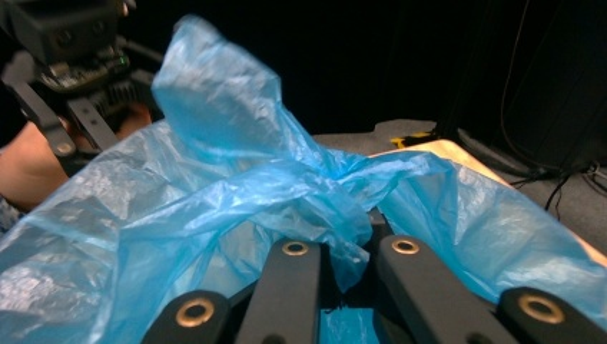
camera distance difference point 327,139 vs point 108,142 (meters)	1.4
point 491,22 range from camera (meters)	1.3
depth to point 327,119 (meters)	1.5
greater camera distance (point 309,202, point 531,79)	point 531,79
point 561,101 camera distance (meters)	1.3
